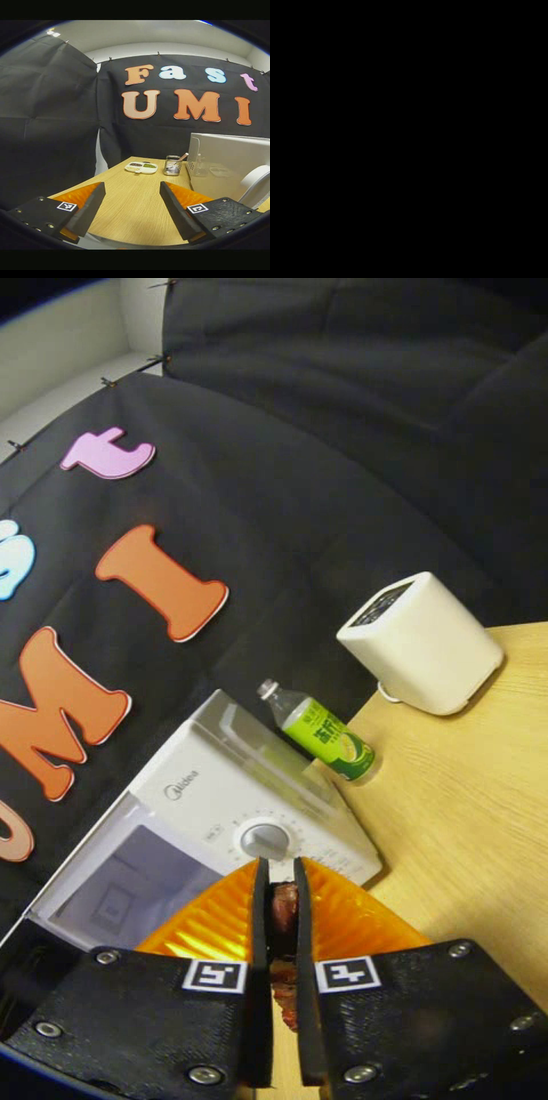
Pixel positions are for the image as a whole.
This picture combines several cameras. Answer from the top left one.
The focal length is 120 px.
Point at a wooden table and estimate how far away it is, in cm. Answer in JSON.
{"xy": [131, 221], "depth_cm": 23.9}
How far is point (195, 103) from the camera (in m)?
0.81
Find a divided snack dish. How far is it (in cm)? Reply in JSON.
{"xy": [141, 167], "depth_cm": 66.8}
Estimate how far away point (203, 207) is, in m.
0.07
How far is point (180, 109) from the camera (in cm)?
85.7
